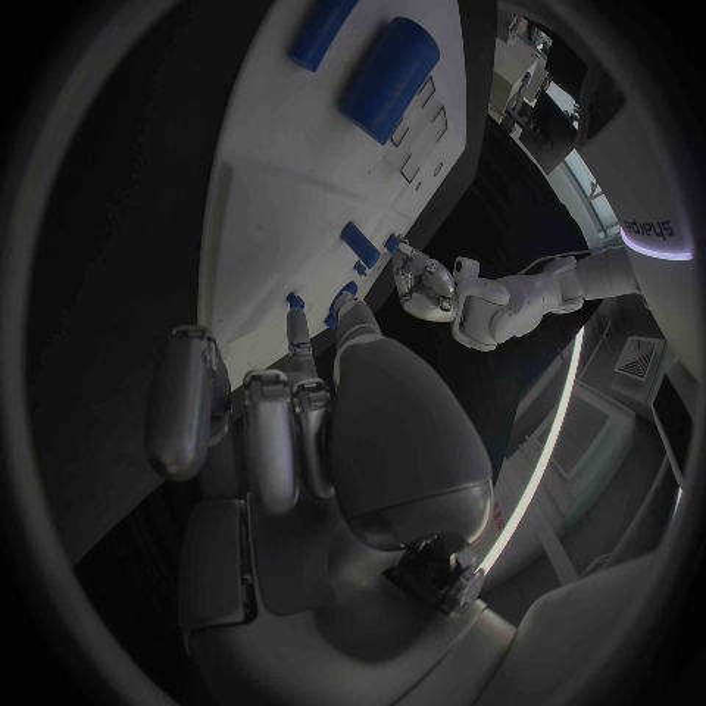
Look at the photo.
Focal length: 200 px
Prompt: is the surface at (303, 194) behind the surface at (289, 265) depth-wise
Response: No

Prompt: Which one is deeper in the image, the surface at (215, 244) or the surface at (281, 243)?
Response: The surface at (281, 243), by depth.

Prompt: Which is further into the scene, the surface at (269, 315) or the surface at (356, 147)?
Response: The surface at (269, 315).

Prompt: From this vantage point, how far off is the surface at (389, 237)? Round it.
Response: 30 centimeters from the camera.

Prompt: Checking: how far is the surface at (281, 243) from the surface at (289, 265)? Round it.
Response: Around 2 centimeters.

